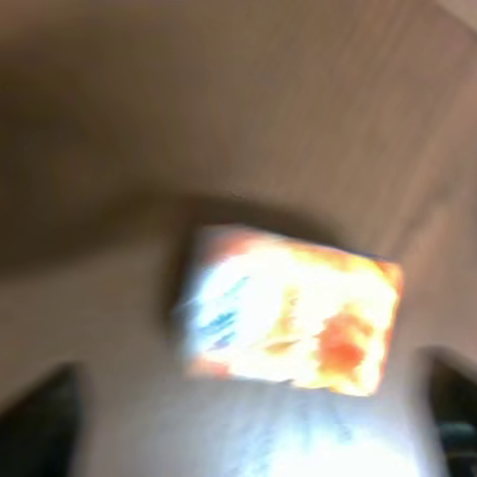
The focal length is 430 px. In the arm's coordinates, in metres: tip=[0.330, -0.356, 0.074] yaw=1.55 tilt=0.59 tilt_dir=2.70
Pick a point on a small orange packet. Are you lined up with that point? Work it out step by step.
Small orange packet: pixel (288, 306)
Where the gripper would land: (196, 351)
Offset right in the picture ≈ 0.033 m
Offset up in the picture ≈ 0.016 m
Picture right, in the arm's axes = (cos(yaw), sin(yaw)) = (cos(1.55), sin(1.55)) = (0.021, 1.000)
Picture up, in the arm's axes = (-sin(yaw), cos(yaw)) = (-1.000, 0.021)
Move = offset right · picture right + offset up · picture up = 0.033 · (0.021, 1.000) + 0.016 · (-1.000, 0.021) = (-0.015, 0.033) m
Goal = tip + move = (0.330, -0.356) + (-0.015, 0.033) = (0.315, -0.323) m
Length of the move = √((-0.015)² + 0.033²) = 0.036 m
Lined up (within 0.02 m)? 0.036 ≥ 0.02, so no
